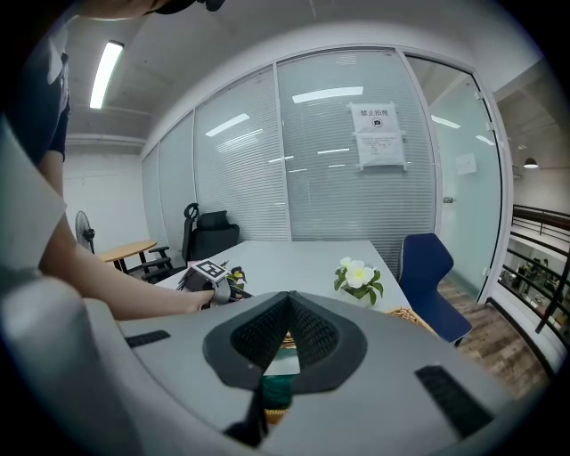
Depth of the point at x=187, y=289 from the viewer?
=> 22.6 centimeters.
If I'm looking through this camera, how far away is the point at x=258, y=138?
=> 97.7 centimeters.
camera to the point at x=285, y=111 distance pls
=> 87.0 centimeters.
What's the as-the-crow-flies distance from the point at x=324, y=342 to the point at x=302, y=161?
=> 100.4 centimeters.
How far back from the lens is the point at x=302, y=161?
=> 91.0 centimeters.
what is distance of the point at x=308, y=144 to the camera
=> 87.2 centimeters.
